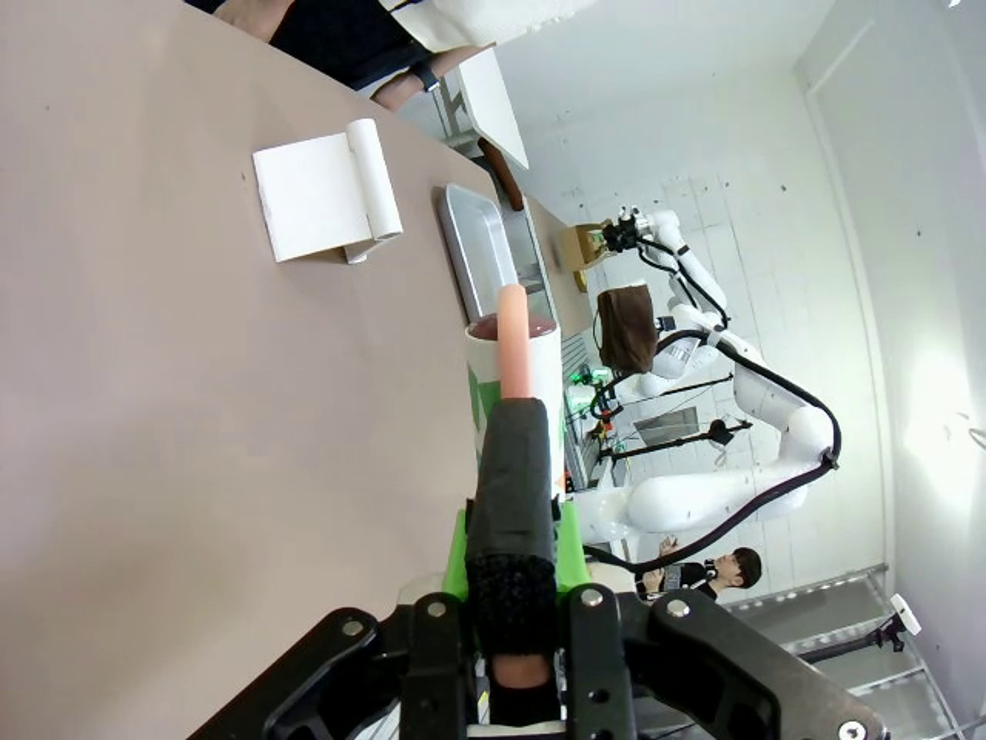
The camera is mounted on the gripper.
i need the depth for the brown cloth near 627,347
Tell me briefly.

Around 98.6 centimeters.

how long is the thing, the brown cloth near 627,347
Tell me briefly.

It comes to about 16.0 centimeters.

Give me the width of the brown cloth near 627,347, please. Tell me briefly.

It's about 9.9 centimeters across.

